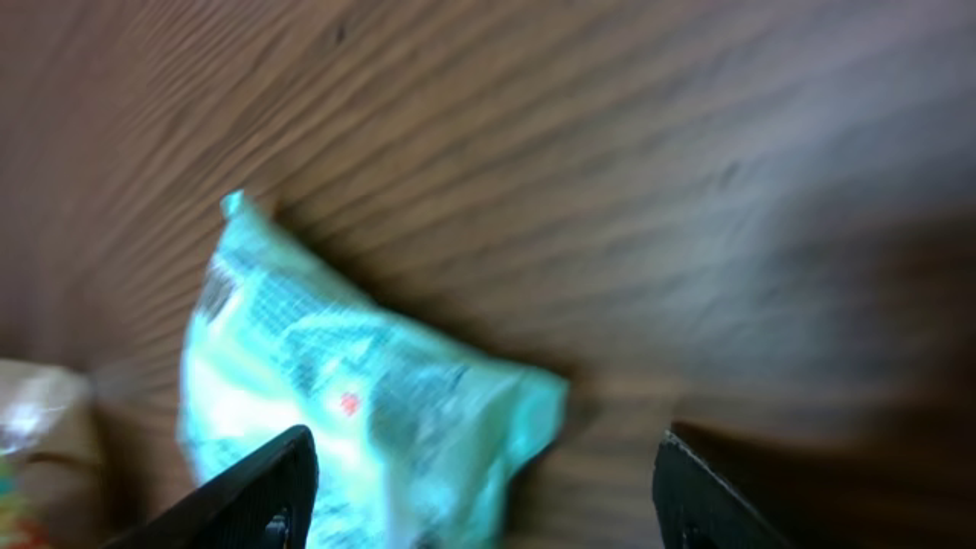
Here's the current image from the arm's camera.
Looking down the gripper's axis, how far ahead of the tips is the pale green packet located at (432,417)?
1.3 centimetres
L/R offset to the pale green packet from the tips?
1.1 centimetres to the left
